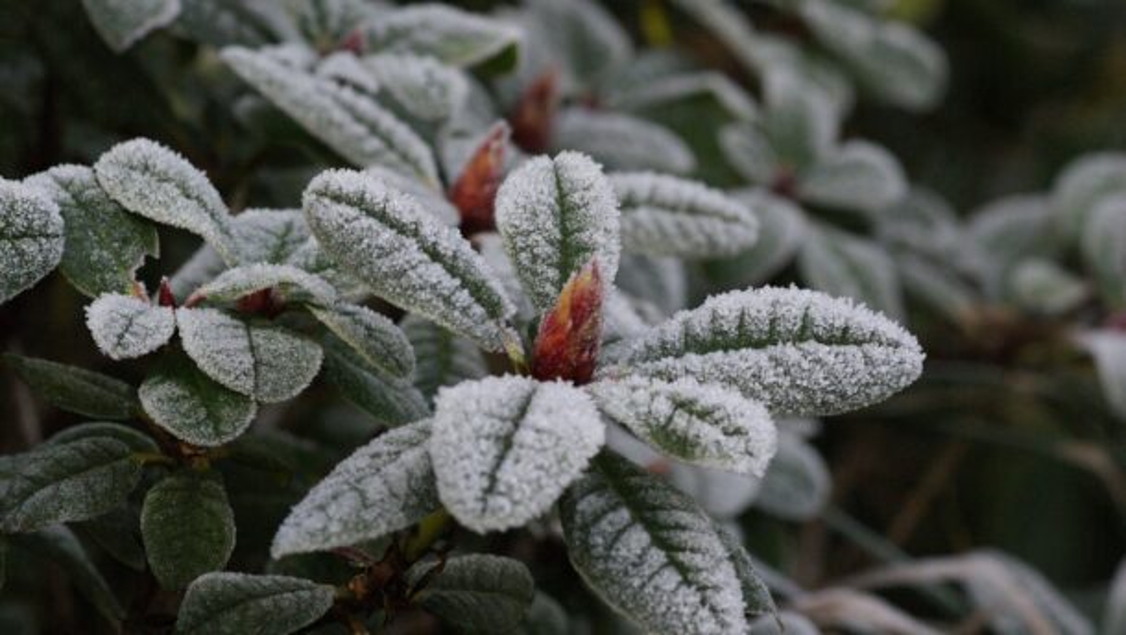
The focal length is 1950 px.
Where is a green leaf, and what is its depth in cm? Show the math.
Pixel: (364, 495)
Opposite edges: (272, 554), (429, 455)
Apparent span = sqrt((429 - 272)^2 + (554 - 455)^2) = 186 px
Real span ≈ 3.6 cm
Distance = focal length * real span / apparent span = 1950 * 3.6 / 186 = 37.7 cm
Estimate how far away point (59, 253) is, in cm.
40.4
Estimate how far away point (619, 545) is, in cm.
38.3
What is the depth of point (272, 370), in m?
0.40
